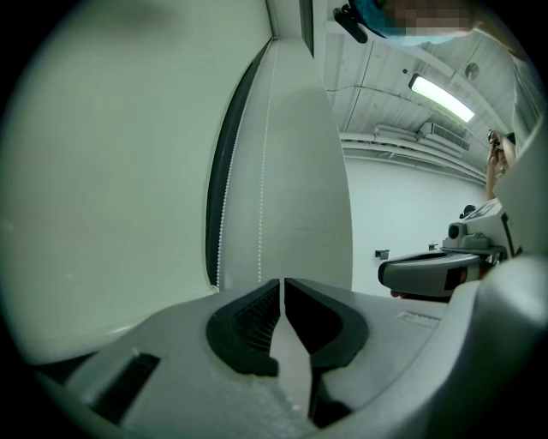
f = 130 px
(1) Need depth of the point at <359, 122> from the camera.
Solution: Roughly 137.7 centimetres.
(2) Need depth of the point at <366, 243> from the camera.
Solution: Roughly 150.4 centimetres.
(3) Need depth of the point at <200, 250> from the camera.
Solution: Roughly 17.4 centimetres.
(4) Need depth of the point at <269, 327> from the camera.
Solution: Roughly 7.9 centimetres.
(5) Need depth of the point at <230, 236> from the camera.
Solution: Roughly 22.2 centimetres.
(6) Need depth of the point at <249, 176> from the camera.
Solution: Roughly 23.7 centimetres.
